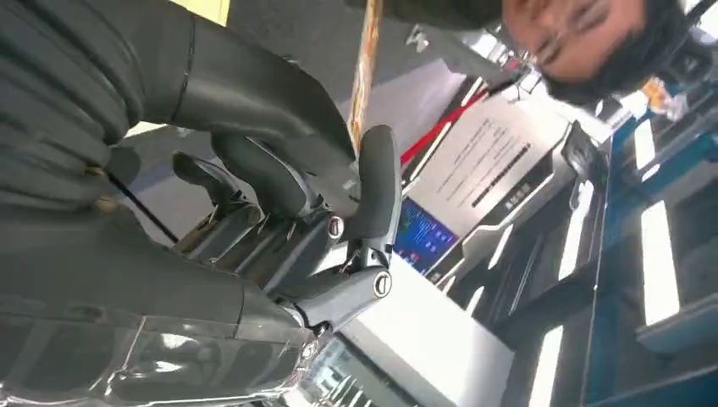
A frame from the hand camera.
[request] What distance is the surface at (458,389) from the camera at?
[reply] That's 291 centimeters.
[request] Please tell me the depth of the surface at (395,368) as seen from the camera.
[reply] Estimated at 316 centimeters.
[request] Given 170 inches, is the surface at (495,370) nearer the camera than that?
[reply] Yes.
